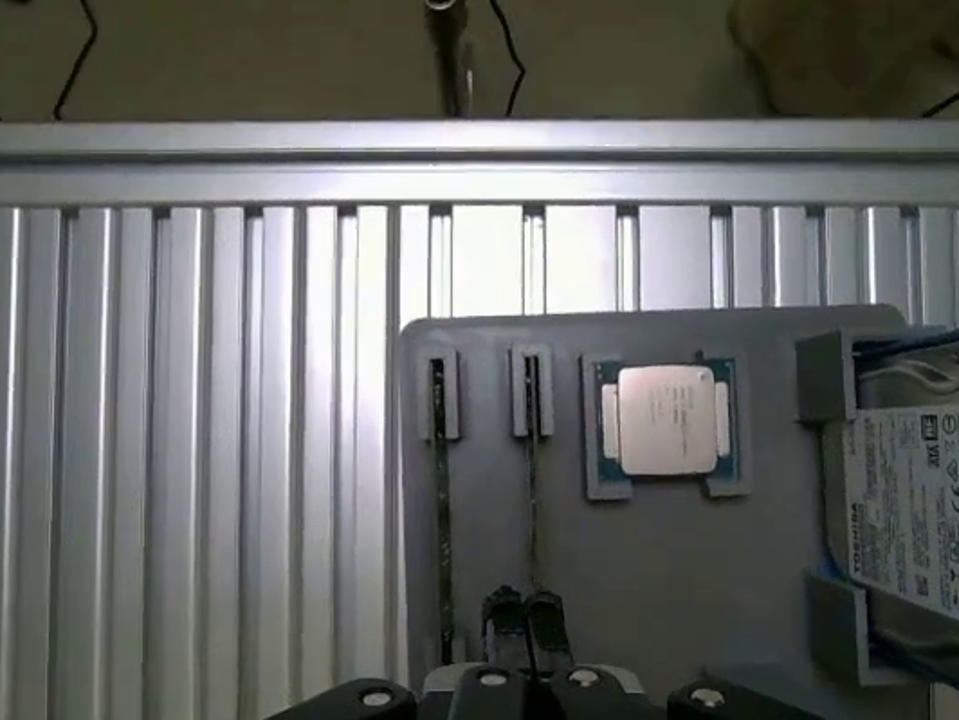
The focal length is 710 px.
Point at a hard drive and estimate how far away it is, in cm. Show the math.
Location: (936, 461)
Opposite edges: (931, 336), (931, 677)
Size in pixels = 677 - 336 = 341 px
Real size: about 10.5 cm
Distance = focal length * real size / size in pixels = 710 * 10.5 / 341 = 21.9 cm
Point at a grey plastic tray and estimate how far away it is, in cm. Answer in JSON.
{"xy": [678, 583], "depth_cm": 28.4}
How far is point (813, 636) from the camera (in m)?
0.28
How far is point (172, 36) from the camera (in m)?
1.16
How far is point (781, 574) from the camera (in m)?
0.28
